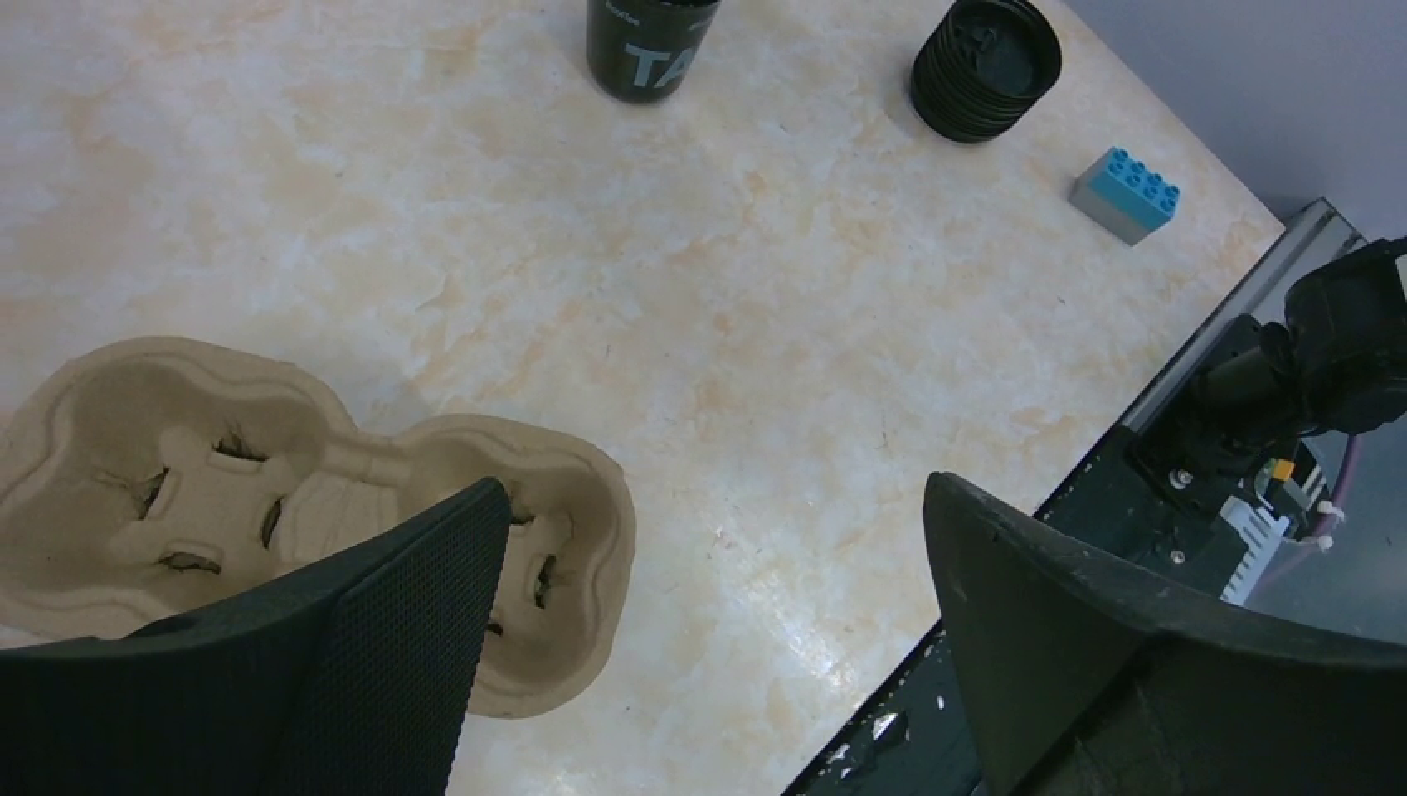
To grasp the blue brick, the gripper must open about 7 centimeters.
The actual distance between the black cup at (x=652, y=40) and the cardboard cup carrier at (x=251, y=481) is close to 31 centimeters.
